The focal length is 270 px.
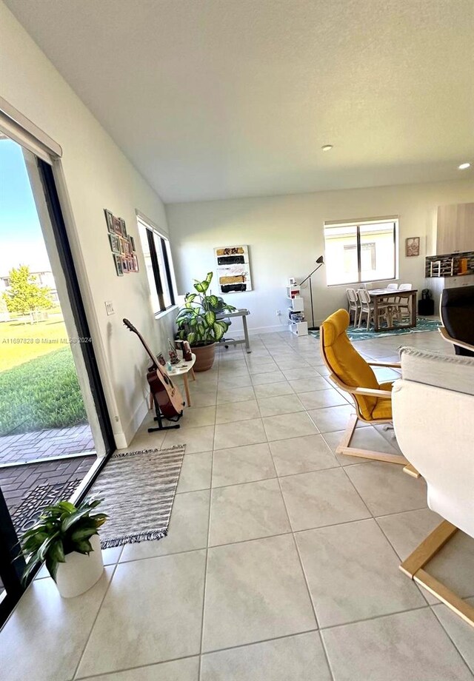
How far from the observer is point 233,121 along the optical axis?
2.75m

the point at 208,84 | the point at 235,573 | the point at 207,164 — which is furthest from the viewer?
the point at 207,164

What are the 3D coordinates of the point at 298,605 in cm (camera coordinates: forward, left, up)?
(107, -24, -104)

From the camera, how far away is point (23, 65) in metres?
1.52

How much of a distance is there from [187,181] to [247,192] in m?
1.40

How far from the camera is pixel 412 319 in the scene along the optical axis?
5.21 meters

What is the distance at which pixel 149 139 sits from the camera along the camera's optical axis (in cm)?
291

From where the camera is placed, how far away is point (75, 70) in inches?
74.9

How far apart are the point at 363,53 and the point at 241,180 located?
2.70 m

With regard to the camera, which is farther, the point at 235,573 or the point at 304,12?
the point at 304,12

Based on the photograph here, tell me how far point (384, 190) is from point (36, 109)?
249 inches

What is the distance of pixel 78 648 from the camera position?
3.33 ft

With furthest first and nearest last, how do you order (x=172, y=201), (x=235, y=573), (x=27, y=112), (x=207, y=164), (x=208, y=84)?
1. (x=172, y=201)
2. (x=207, y=164)
3. (x=208, y=84)
4. (x=27, y=112)
5. (x=235, y=573)

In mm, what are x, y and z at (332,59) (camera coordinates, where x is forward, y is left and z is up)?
(2078, -728, 2133)

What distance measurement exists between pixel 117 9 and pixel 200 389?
3.08 m

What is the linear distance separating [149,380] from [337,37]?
2.90 meters

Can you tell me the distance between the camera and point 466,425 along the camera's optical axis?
2.78ft

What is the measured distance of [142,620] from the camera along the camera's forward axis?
3.54 ft

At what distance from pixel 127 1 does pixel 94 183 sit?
1.13 meters

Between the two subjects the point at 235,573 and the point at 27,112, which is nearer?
the point at 235,573

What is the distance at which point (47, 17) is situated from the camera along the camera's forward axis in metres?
1.51

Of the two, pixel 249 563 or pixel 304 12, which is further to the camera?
pixel 304 12

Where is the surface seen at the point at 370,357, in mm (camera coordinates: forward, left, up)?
(3820, -1865, -232)
